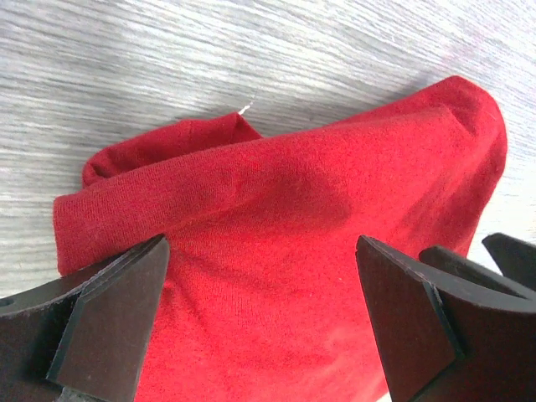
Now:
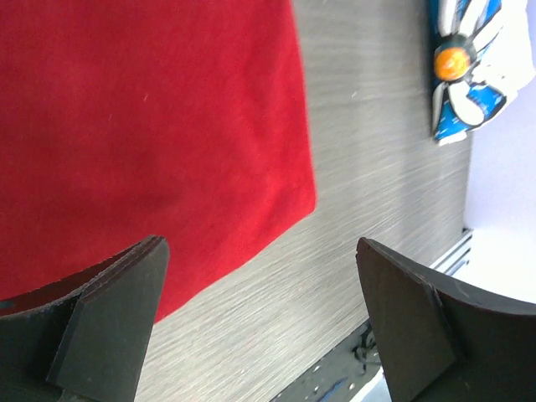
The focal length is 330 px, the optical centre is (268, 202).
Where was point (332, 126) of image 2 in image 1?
hidden
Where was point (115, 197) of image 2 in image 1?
[285, 353]
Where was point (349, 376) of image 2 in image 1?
out of view
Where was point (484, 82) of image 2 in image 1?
out of view
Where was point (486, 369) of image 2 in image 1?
on the gripper
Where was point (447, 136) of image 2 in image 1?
out of view
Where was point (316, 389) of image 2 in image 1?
out of view
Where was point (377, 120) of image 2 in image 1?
hidden
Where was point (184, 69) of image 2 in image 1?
hidden
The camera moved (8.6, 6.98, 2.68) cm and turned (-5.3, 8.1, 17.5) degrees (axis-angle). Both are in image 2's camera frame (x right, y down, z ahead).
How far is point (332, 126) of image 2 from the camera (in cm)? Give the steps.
Match in image 1: hidden, so can't triangulate
Depth ≈ 31.9 cm
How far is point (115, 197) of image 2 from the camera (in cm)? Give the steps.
Match in image 1: (285, 353)
Lens distortion: small
Corrected for the turn = (285, 353) rotated by (5.3, -8.1, -17.5) degrees = (278, 313)
Disparity in x = 278 - 115 = 163 px
Pixels from centre = 278 - 268 = 10 px
Depth = (focal length * move right - pixels from centre * move ahead) / disparity = (330 * 8.6 - 10 * 2.68) / 163 = (2838 - 26.8) / 163 = 2811.2 / 163 = 17.2 cm
